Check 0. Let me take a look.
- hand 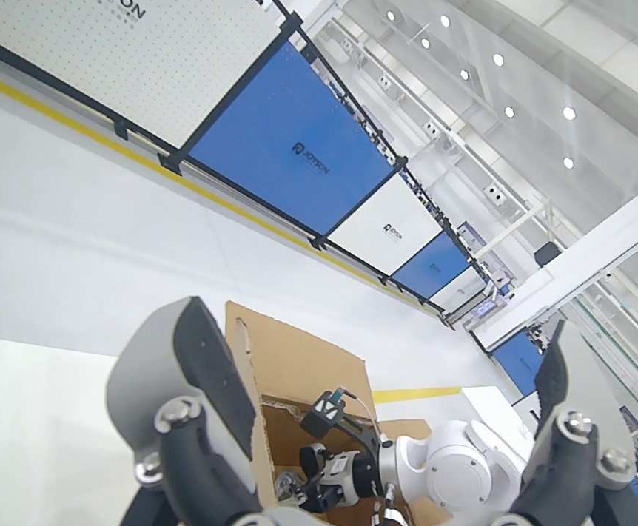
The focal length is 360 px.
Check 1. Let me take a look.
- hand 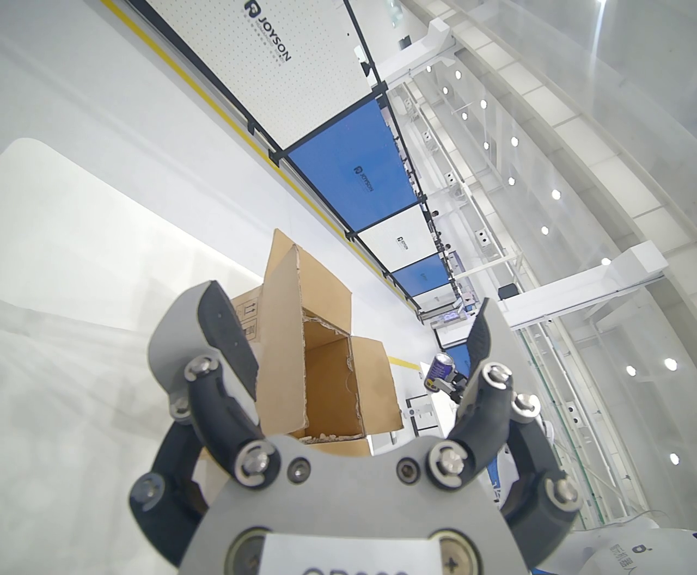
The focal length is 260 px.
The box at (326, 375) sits 0.64m from the camera.
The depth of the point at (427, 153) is 7.04m.
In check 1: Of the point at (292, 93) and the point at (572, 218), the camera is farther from the point at (572, 218).
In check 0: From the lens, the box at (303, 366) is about 0.52m away.
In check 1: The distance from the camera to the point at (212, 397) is 0.07m.
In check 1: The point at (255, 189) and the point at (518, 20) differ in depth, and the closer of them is the point at (255, 189).
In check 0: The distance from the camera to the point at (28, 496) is 0.35m.
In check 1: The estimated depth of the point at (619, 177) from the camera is 4.59m.
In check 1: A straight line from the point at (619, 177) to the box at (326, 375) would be 6.92m long.
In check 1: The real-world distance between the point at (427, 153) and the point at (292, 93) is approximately 6.03m.
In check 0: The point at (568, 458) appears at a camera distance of 0.07m.
